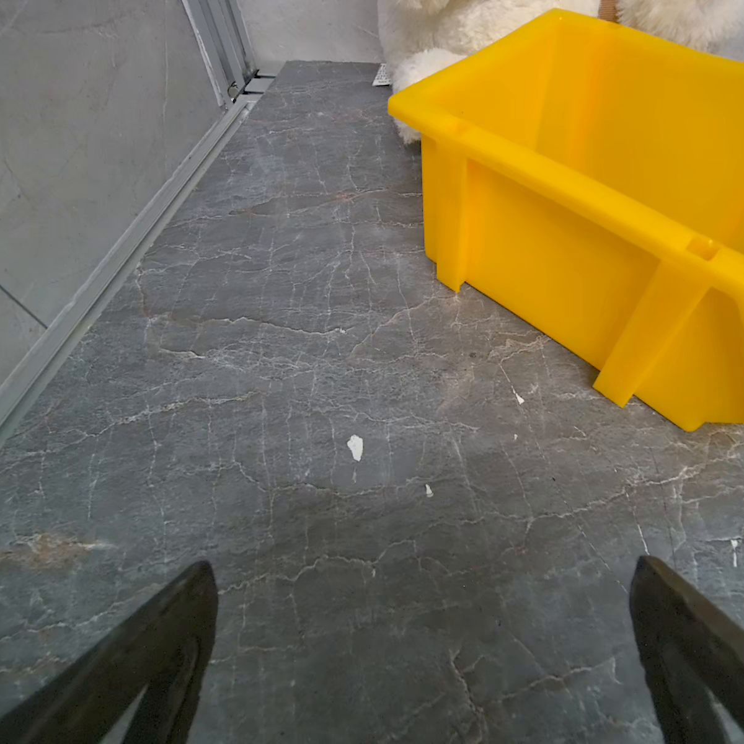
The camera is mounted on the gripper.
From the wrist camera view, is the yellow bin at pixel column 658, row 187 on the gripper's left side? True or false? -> False
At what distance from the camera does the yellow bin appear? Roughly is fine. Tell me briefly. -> About 213 millimetres.
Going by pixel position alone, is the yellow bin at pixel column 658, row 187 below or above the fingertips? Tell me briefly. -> In the picture, the yellow bin at pixel column 658, row 187 is above the fingertips.
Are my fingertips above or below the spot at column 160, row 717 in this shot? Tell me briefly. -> The fingertips appear above the spot at column 160, row 717 in the shot.
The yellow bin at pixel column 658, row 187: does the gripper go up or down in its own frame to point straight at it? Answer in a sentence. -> Go up.
